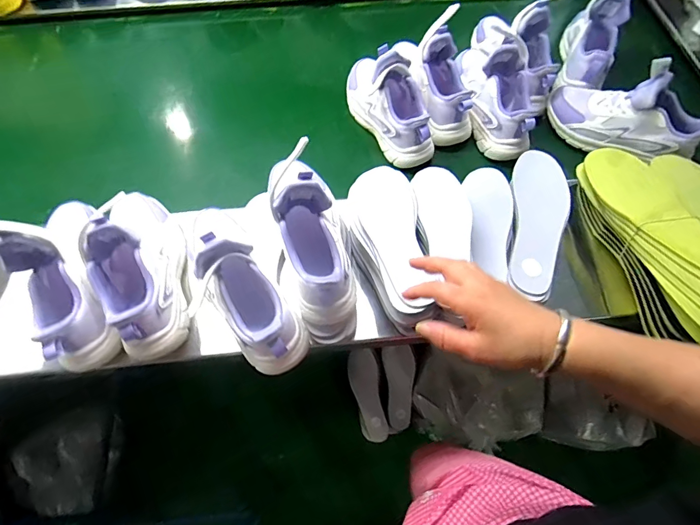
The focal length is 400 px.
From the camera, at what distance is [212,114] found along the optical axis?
943 mm

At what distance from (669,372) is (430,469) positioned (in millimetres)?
487

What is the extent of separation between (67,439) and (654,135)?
1.467 meters

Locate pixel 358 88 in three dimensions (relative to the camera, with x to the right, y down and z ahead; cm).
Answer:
(1.6, -32.4, 74.9)

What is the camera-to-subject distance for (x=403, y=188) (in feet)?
1.802

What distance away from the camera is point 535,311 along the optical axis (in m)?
0.313

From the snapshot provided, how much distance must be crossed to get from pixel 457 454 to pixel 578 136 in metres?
0.599

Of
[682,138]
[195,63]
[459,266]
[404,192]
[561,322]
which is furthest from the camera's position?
[195,63]

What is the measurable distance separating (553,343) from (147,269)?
0.450 meters

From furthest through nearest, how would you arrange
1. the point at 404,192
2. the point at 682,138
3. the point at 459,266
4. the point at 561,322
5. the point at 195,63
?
the point at 195,63 → the point at 682,138 → the point at 404,192 → the point at 459,266 → the point at 561,322

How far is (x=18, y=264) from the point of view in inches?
19.00

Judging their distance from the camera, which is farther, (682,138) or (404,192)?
(682,138)

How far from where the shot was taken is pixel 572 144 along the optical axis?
74.4 cm

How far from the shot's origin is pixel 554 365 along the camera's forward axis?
12.13 inches

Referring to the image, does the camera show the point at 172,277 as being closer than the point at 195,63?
Yes

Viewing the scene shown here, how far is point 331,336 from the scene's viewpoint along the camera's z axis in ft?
1.725

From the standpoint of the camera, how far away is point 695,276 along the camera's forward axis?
1.604 ft

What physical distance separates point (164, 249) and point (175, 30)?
0.663 meters

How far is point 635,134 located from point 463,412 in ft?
2.236

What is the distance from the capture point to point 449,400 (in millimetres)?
999

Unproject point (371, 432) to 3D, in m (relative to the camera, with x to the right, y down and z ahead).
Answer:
(0.060, 0.474, 1.117)

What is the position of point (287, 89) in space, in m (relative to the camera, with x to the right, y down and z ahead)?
(-0.147, -0.409, 0.950)

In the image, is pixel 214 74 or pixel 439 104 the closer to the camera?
pixel 439 104
